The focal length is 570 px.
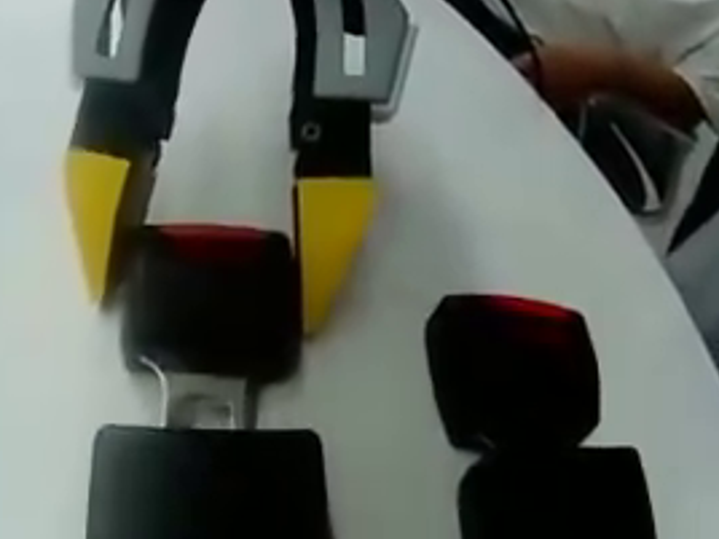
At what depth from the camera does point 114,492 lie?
0.10 m

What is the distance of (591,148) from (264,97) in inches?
33.41

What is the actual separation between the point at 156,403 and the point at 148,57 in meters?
0.10

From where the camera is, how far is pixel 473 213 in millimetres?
257

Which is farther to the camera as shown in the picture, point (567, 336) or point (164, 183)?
point (164, 183)

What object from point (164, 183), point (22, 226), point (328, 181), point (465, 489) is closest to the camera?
point (465, 489)

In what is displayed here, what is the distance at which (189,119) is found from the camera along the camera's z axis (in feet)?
0.86

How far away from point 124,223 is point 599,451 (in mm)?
153

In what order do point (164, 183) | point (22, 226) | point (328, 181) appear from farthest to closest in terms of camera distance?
point (164, 183), point (22, 226), point (328, 181)

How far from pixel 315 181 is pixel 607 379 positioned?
136 millimetres

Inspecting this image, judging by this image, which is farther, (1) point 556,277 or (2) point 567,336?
(1) point 556,277

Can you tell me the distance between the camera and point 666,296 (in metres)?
0.26

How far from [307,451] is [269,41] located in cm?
30.3

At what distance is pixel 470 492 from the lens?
13.7 cm

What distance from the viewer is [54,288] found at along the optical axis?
170 mm

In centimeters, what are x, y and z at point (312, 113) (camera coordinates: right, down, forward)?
(-1.1, -4.5, 15.9)

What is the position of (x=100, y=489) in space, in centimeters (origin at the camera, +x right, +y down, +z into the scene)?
(-5.3, 4.6, 10.3)

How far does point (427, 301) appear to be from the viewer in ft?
0.68

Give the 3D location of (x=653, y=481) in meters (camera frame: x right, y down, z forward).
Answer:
(0.113, 0.068, 0.180)

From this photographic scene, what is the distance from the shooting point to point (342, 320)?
0.19 metres

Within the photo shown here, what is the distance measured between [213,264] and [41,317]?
0.200ft

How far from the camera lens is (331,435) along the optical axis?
0.16 metres

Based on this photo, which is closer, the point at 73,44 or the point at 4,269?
the point at 73,44
